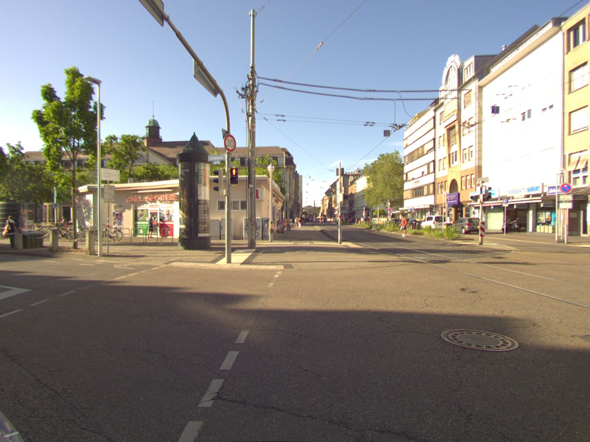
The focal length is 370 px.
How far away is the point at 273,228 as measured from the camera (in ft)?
69.3

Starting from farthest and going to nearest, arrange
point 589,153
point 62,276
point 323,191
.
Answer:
1. point 589,153
2. point 323,191
3. point 62,276

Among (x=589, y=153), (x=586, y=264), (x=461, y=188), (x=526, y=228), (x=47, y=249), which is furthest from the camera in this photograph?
(x=461, y=188)

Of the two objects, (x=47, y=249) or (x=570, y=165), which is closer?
(x=47, y=249)

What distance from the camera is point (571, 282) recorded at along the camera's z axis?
7942 mm

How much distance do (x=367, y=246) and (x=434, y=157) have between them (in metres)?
44.5

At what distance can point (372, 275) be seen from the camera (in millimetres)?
8755

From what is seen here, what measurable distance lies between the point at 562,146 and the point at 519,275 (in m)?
27.6

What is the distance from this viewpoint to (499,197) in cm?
3455

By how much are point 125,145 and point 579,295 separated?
37213mm

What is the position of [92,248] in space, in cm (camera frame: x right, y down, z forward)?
(-858, 114, 1507)

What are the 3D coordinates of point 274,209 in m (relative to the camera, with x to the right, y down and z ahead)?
(-2.11, -1.10, 37.38)

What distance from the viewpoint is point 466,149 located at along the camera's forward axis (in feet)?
151

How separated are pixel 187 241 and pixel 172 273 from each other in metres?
7.40

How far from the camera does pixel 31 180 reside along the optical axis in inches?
1233

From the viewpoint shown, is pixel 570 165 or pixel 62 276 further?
pixel 570 165

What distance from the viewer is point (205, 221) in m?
17.4

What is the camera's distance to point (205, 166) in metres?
17.3

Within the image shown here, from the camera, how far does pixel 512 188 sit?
34.6m

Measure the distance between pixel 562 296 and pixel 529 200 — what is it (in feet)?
109

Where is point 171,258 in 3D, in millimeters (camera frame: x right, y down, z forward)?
(-4649, 1372, 13581)

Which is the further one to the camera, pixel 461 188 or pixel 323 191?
pixel 461 188

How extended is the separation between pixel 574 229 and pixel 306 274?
1176 inches
